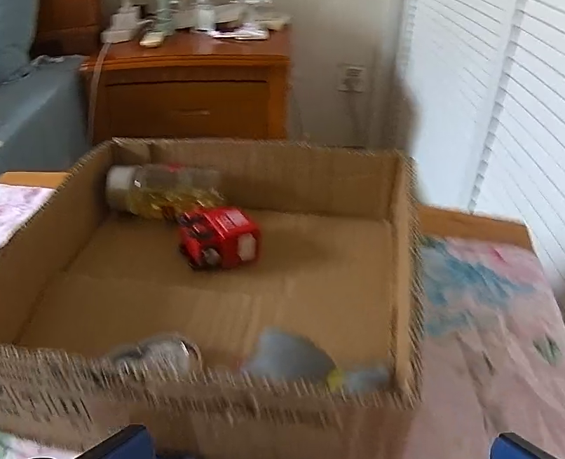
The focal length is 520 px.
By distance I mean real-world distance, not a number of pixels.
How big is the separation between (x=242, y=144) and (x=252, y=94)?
80.0 centimetres

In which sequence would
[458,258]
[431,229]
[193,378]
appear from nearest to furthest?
[193,378]
[458,258]
[431,229]

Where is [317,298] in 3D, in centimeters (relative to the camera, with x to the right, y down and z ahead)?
(2.4, 4.6, 35.0)

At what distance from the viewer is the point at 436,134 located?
1.135m

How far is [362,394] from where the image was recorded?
0.200m

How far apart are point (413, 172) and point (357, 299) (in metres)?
0.104

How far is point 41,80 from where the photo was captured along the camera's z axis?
110.0cm

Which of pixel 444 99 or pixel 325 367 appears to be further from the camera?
pixel 444 99

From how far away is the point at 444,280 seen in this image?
1.273 ft

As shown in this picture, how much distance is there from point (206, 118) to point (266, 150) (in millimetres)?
836

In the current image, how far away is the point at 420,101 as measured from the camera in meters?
1.276

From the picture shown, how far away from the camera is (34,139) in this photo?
0.955 m

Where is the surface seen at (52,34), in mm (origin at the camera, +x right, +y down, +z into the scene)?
(-607, -532, 1228)

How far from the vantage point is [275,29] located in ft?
4.350

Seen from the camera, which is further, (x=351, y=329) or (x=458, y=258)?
(x=458, y=258)

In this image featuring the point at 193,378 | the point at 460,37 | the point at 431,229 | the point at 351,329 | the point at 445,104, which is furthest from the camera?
the point at 445,104

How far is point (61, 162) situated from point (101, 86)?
0.677 feet

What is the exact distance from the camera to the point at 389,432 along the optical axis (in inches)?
8.16

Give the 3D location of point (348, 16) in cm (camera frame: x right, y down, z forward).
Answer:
(18.3, -63.9, 146.0)

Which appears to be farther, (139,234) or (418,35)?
(418,35)

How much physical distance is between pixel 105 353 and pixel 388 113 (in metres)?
1.435

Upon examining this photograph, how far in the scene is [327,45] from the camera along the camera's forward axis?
4.955 ft

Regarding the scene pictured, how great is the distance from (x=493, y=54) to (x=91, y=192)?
67.2cm
